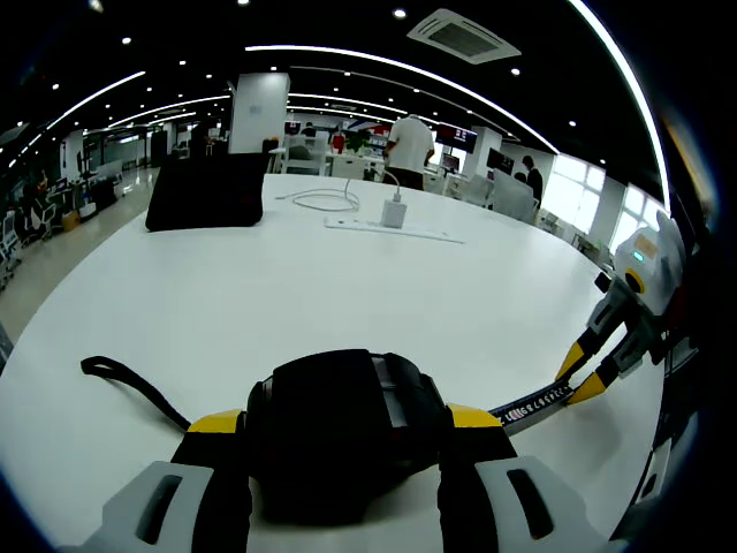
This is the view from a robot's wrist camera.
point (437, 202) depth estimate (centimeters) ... 85.7
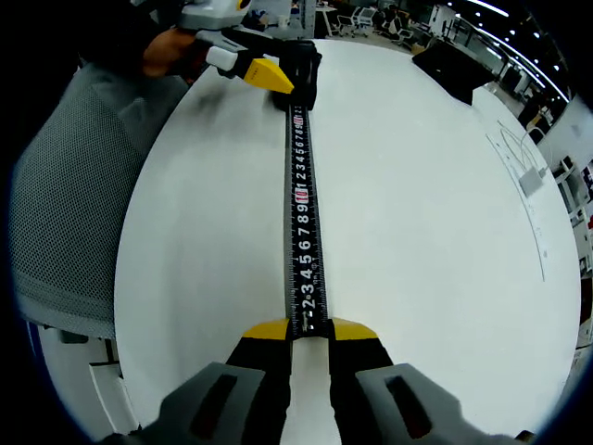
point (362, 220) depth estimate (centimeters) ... 15.5
